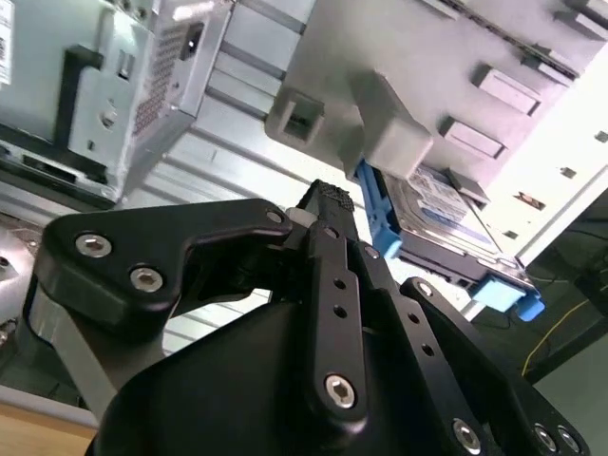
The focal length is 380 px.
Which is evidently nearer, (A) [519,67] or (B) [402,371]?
(B) [402,371]

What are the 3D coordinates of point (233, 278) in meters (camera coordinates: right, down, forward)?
(-0.019, 0.015, 0.106)

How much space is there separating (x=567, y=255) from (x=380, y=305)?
1529 millimetres

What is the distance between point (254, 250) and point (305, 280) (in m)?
0.017

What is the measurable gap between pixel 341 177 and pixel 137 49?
24.0 cm

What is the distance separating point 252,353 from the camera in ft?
0.236

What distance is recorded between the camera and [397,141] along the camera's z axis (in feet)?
0.644

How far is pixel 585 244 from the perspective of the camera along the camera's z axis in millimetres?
1289

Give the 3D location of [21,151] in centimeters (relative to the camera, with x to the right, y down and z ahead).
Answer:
(-13.9, -3.7, 18.4)

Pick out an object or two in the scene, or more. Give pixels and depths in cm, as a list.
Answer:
- disk [432,214]: 25.2 cm

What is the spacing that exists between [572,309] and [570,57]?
61.28 inches

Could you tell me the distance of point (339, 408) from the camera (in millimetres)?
60

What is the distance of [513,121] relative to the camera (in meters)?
0.324

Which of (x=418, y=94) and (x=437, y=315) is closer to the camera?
(x=437, y=315)

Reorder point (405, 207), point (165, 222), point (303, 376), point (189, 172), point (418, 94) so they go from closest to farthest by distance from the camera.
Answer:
point (303, 376), point (165, 222), point (405, 207), point (418, 94), point (189, 172)

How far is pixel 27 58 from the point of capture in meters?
0.170

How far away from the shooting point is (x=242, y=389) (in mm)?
64

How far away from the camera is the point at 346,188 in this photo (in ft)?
1.229
